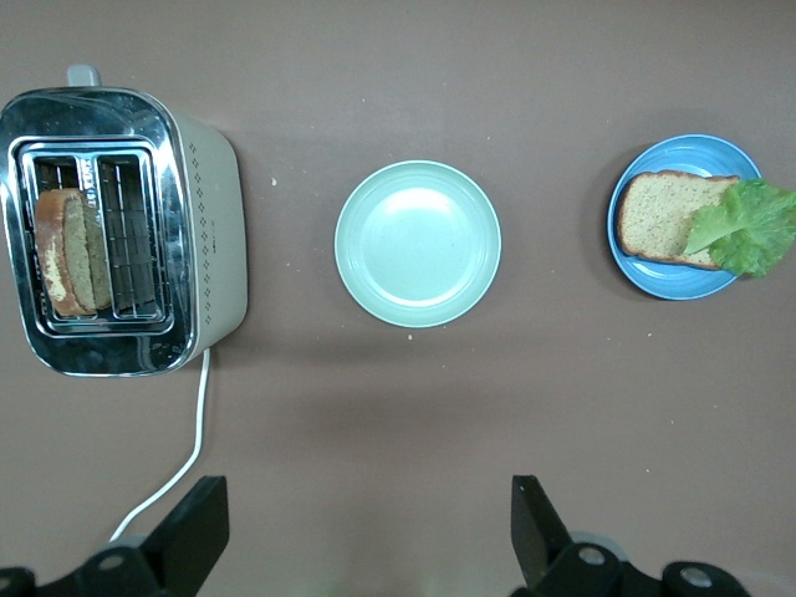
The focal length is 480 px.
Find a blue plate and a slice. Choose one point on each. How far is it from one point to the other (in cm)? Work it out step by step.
Blue plate: pixel (418, 229), depth ~ 58.6 cm
Slice: pixel (662, 202), depth ~ 57.6 cm
Offset across the image ~ 29.5 cm
Depth offset = 58.6 - 57.6 = 1.0 cm
Distance = sqrt(offset across the image**2 + depth offset**2) = sqrt(29.5**2 + 1.0**2) = 29.5 cm
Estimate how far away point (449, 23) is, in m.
0.555
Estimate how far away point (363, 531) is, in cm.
66.1
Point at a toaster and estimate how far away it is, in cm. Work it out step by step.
Position in the image: (158, 177)
Opposite edges: (113, 87), (133, 375)
Apparent size = sqrt((133 - 113)**2 + (375 - 87)**2) = 289 px
Actual size ~ 24.4 cm
Distance from the camera = focal length * actual size / apparent size = 480 * 24.4 / 289 = 40.5 cm
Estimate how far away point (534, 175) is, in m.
0.587
